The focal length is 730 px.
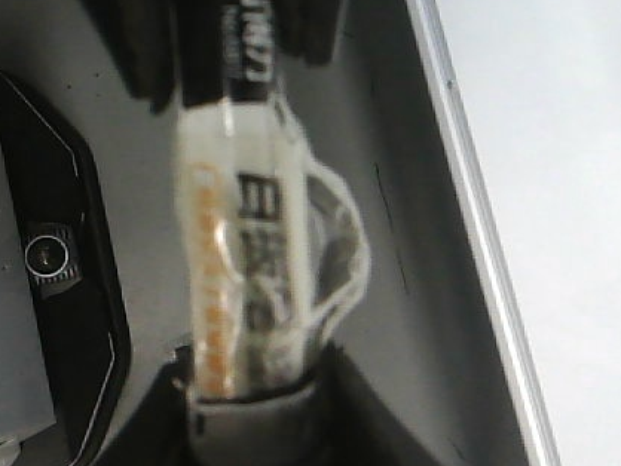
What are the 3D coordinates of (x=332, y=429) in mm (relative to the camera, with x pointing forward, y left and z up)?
(94, -3, -25)

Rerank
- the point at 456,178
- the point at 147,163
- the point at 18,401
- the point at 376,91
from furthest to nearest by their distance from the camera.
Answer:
the point at 376,91, the point at 147,163, the point at 18,401, the point at 456,178

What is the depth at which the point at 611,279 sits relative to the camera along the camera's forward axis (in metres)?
0.364

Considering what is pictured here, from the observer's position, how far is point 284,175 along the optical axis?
9.9 centimetres

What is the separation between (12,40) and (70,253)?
36.7 centimetres

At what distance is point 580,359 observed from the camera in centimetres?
38.3

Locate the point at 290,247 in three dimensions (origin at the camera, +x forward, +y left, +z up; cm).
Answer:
(10.0, 0.3, -0.2)

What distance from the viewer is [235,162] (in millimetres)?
97

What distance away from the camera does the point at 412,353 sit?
3.555 ft

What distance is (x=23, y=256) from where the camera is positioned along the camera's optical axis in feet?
2.654

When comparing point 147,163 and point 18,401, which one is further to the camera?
point 147,163

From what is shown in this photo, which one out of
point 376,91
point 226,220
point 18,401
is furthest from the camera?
point 376,91

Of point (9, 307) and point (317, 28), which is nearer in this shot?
point (317, 28)

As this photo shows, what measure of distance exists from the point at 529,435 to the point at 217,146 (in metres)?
0.354

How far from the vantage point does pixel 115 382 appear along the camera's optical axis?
0.940 m

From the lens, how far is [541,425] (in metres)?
0.402

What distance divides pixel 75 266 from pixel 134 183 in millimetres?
209

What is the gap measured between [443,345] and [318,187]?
102.0 centimetres

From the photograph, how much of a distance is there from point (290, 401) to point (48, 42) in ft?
3.406

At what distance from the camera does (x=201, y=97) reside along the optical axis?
96mm

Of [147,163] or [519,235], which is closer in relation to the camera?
[519,235]

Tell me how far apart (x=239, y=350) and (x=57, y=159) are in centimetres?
87.4

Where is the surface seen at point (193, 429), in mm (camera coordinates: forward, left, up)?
(94, 15, -25)
